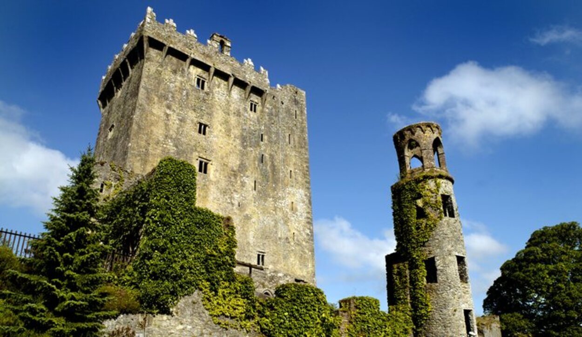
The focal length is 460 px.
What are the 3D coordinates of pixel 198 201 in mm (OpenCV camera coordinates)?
(-6089, 2178, 30266)

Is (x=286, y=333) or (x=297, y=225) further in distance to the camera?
(x=297, y=225)

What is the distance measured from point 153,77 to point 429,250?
2170 centimetres

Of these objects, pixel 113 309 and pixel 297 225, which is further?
pixel 297 225

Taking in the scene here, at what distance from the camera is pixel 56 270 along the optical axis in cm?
1486

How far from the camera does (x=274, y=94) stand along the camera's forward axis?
40031 millimetres

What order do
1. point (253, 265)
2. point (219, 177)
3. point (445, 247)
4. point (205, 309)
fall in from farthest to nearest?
point (219, 177) → point (445, 247) → point (253, 265) → point (205, 309)

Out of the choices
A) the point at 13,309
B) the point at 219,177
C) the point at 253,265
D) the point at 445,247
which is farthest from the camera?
the point at 219,177

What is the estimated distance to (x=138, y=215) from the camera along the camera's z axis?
67.5ft

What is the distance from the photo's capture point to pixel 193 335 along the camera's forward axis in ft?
58.9

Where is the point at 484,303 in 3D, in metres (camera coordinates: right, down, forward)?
(19.41, 13.55, 46.09)

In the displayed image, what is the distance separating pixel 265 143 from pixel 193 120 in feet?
22.0

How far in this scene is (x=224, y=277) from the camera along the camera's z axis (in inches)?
782

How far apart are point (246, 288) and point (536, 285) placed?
106 ft

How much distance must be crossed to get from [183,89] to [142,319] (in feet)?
65.6

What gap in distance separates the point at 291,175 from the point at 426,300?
600 inches

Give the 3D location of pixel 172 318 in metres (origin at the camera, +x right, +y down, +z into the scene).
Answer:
(-4.56, 5.74, 17.59)

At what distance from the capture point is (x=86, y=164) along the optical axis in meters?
16.8

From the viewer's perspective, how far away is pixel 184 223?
19719mm

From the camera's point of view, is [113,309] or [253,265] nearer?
[113,309]

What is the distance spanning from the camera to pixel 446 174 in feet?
101

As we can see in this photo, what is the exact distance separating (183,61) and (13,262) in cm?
2174

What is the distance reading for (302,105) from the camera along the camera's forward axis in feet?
139
